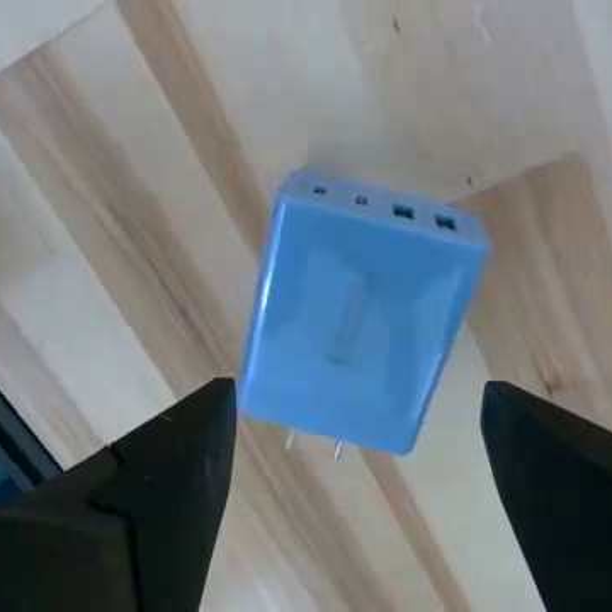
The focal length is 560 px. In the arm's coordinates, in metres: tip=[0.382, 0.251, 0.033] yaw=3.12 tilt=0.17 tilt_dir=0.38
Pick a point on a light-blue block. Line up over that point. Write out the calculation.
Light-blue block: pixel (378, 254)
Going straight down, the gripper lands at: (366, 375)
Offset right in the picture: about 0.000 m
Offset up in the picture: about 0.028 m
Picture right, in the arm's axes = (cos(yaw), sin(yaw)) = (cos(3.12), sin(3.12)) = (-1.000, 0.022)
Picture up, in the arm's axes = (-sin(yaw), cos(yaw)) = (-0.022, -1.000)
Move = offset right * picture right + offset up * picture up = 0.000 * (-1.000, 0.022) + 0.028 * (-0.022, -1.000) = (-0.001, -0.028) m
New position = tip + move = (0.382, 0.251) + (-0.001, -0.028) = (0.381, 0.223) m
Length of the move = sqrt((-0.001)^2 + (-0.028)^2) = 0.028 m
Lined up to begin with (within 0.02 m)? 0.028 >= 0.02, so no
